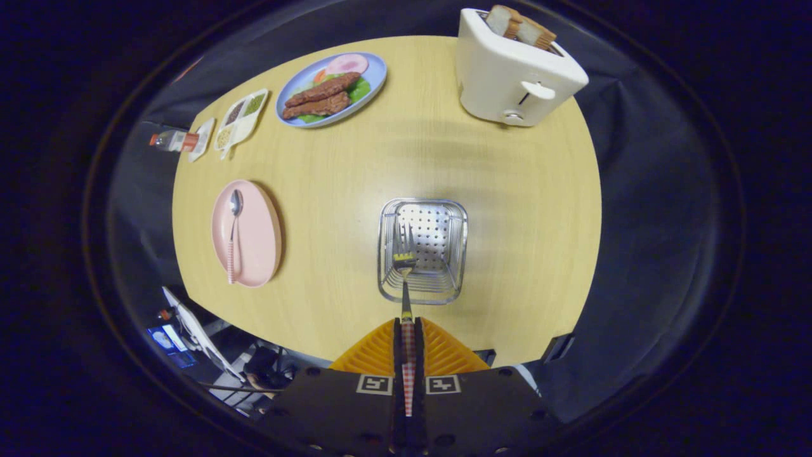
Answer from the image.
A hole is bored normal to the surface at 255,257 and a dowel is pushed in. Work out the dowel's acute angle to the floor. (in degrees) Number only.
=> 89
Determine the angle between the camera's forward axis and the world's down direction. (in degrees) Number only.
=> 8
